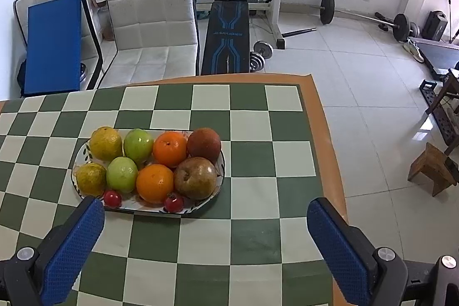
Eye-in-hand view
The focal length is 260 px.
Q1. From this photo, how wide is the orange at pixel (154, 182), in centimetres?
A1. roughly 6.0 cm

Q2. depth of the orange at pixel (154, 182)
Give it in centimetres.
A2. roughly 37.9 cm

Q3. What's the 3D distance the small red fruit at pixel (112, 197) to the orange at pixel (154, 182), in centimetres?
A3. roughly 7.3 cm

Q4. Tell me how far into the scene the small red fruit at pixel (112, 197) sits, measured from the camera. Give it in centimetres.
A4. roughly 37.4 cm

